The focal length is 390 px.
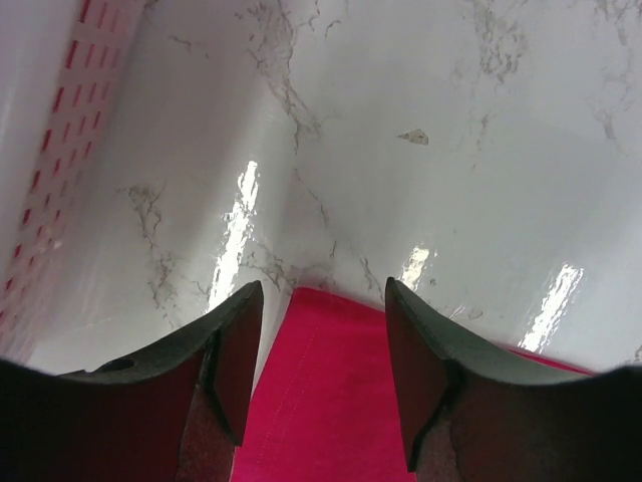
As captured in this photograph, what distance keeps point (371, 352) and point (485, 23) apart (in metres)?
0.140

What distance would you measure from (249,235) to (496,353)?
111 mm

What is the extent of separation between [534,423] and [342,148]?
123mm

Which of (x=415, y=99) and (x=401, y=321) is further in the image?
(x=415, y=99)

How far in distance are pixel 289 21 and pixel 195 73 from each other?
0.040 meters

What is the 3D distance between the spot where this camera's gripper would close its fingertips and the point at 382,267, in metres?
0.033

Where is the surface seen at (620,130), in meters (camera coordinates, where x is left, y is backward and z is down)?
(-0.115, -0.151, -0.044)

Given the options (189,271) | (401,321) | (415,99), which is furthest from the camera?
(189,271)

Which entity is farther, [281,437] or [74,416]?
[281,437]

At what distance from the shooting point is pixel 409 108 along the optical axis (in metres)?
0.150

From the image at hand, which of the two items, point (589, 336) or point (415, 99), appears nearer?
point (415, 99)

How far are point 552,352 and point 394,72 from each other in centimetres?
14.3

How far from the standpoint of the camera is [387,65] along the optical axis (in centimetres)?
14.5

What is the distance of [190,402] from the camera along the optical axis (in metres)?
0.070

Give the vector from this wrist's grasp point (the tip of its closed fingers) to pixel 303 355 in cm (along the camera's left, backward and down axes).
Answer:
(0.9, -3.1, 3.3)

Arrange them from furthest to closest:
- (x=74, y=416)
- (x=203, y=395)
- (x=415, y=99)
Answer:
1. (x=415, y=99)
2. (x=203, y=395)
3. (x=74, y=416)

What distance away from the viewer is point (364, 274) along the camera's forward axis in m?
0.169

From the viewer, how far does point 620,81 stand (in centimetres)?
14.6

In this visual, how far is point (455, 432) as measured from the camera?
68 millimetres

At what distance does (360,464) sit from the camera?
0.650ft

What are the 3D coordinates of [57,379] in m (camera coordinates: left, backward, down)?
(0.028, -0.041, 0.014)

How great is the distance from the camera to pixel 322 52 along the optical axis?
0.144m

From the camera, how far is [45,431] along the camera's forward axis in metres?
0.040

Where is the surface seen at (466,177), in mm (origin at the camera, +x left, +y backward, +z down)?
(-56, -157, -26)

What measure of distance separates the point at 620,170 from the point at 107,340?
232 millimetres

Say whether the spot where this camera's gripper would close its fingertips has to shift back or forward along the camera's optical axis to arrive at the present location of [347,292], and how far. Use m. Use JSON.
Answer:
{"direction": "forward", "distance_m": 0.022}

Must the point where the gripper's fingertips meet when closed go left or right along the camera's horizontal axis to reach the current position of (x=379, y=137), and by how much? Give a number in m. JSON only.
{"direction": "right", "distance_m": 0.022}
